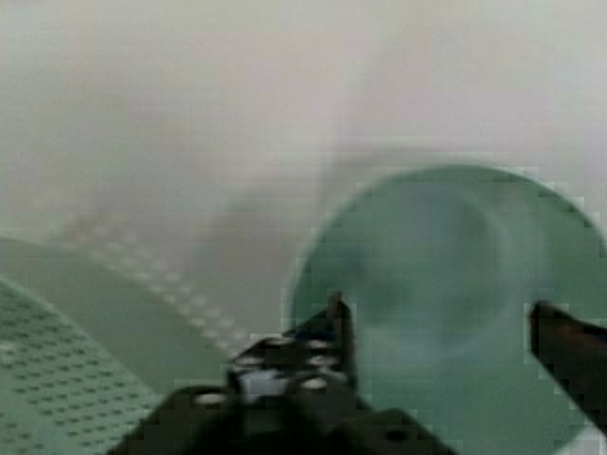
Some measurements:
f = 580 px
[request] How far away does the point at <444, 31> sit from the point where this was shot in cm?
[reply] 27.6
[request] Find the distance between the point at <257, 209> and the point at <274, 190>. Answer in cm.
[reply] 1.2
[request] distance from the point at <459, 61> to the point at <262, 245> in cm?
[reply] 12.8
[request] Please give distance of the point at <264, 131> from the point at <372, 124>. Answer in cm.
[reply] 5.1
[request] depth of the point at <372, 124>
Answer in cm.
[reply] 27.3
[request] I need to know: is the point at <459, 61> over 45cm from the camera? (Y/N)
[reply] N
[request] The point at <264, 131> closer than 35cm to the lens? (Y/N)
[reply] Y
